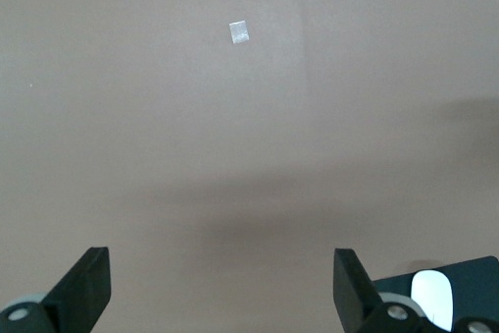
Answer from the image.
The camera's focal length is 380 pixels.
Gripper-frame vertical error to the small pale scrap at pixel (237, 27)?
152 mm up

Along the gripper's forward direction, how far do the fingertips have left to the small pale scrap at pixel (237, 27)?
408 mm

